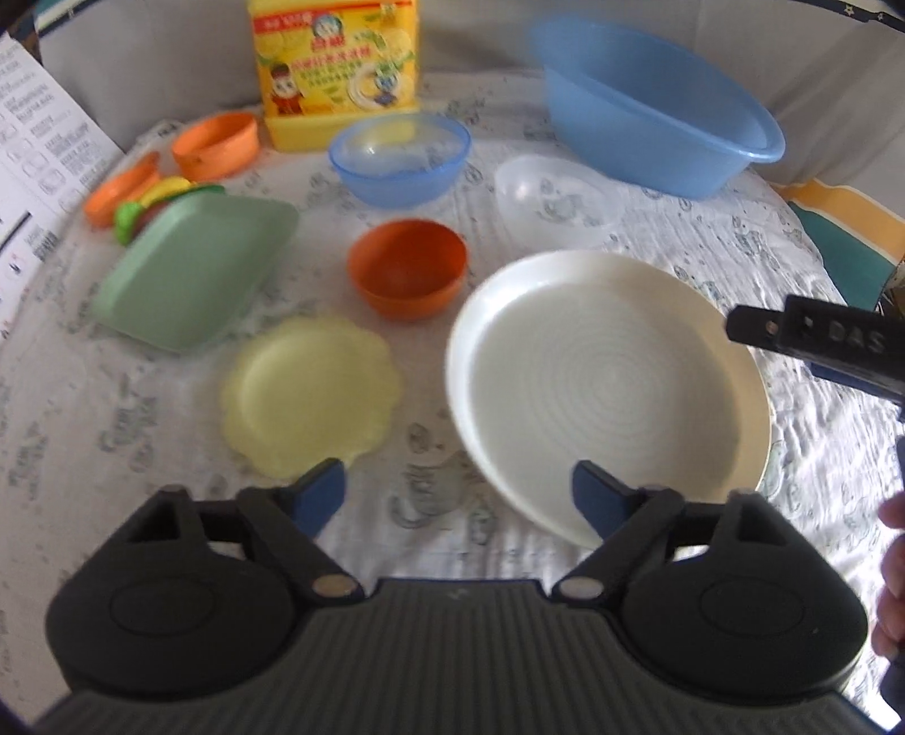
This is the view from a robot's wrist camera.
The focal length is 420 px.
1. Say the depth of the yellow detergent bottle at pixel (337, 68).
282 millimetres
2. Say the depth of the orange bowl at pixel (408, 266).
248 millimetres
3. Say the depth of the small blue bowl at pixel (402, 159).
334 millimetres
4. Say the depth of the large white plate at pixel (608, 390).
223 millimetres
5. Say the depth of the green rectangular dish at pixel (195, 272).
257 millimetres
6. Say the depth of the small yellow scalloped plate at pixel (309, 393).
211 millimetres
